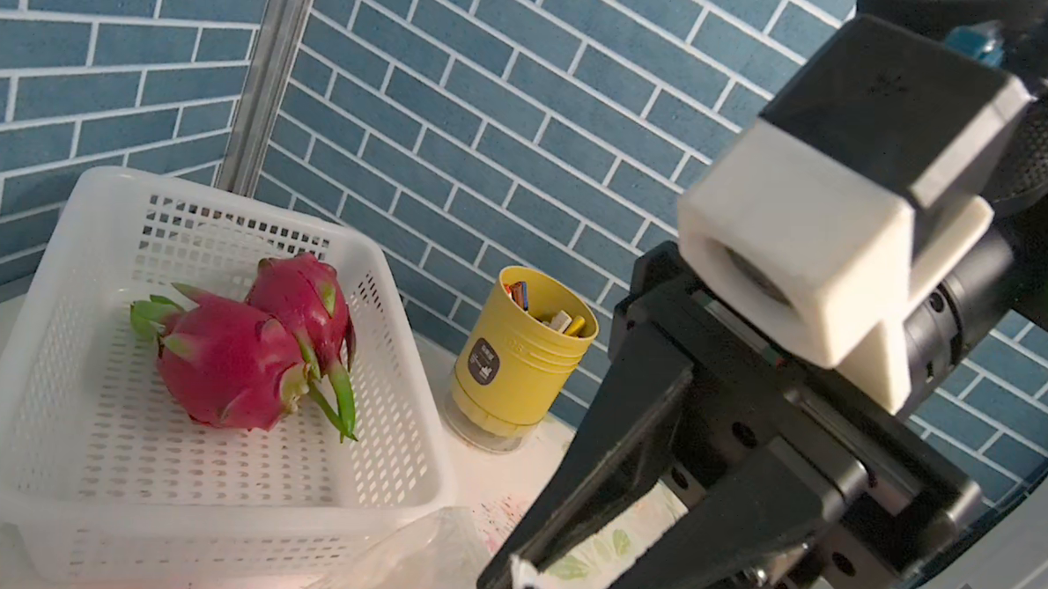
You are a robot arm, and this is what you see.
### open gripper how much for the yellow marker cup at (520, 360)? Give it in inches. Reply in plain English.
Looks like 4.1 inches.

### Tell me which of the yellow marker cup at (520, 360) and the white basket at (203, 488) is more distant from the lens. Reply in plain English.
I think the yellow marker cup.

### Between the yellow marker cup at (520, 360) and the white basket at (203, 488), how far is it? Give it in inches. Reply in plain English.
Just about 10.9 inches.

